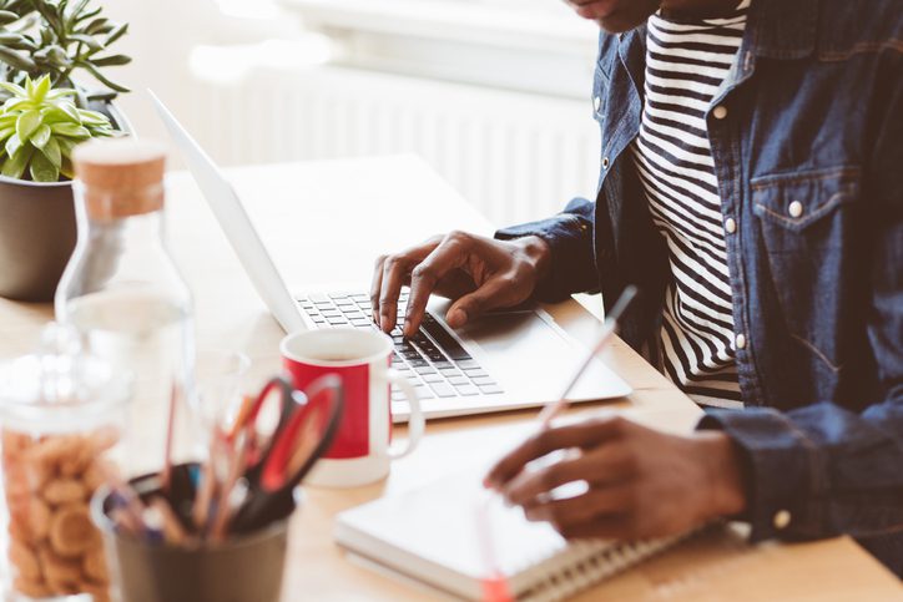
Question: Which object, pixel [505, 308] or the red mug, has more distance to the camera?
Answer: pixel [505, 308]

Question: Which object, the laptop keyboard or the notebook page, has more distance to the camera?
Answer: the laptop keyboard

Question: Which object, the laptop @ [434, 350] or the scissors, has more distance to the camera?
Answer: the laptop

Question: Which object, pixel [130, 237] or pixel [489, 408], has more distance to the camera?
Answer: pixel [489, 408]

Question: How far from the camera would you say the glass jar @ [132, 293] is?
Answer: 1.151 m

